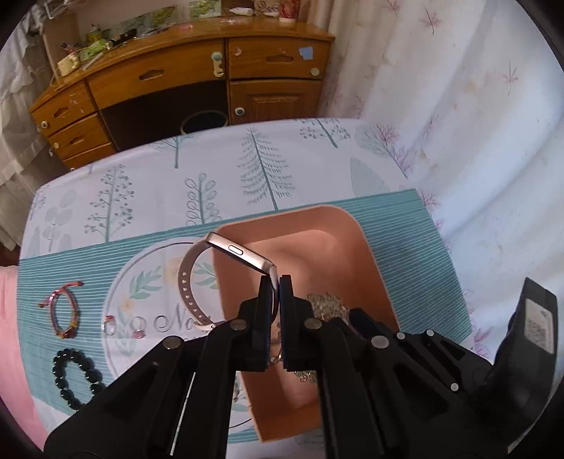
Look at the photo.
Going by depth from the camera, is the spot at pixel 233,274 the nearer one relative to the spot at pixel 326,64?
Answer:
yes
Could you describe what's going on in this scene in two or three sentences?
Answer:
A black gripper is holding a shiny metal bangle or headband-like hoop above an orange-pink tray that has some jewellery in it. The tray sits on a white and teal cloth with a leafy pattern, with a beaded black bracelet, a reddish bracelet and a few small rings or earrings lying to its left. A wooden piece of furniture with drawers and pale floral curtains are in the background.
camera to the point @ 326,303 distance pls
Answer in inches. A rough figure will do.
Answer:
7 inches
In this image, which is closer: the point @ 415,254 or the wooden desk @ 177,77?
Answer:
the point @ 415,254
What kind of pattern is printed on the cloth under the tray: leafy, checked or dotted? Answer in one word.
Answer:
Leafy
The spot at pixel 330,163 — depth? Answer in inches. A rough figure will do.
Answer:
11 inches
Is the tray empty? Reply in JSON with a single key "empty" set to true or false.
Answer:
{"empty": false}
